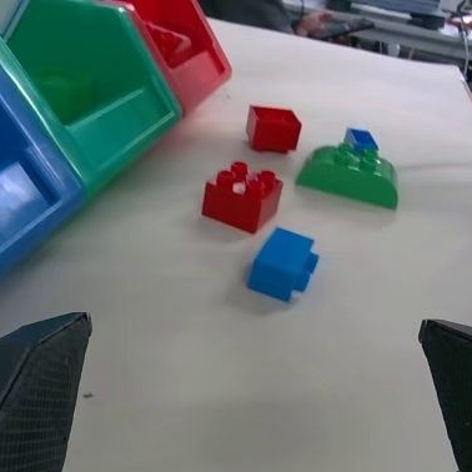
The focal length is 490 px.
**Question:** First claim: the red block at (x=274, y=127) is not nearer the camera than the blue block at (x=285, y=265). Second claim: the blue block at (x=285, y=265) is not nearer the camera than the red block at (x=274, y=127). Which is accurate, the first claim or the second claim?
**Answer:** The first claim

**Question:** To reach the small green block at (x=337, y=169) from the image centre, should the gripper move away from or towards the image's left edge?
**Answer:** Away from

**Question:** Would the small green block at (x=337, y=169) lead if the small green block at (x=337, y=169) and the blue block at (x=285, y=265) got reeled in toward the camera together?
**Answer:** No

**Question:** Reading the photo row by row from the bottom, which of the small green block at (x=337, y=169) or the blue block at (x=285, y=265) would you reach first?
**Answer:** The blue block

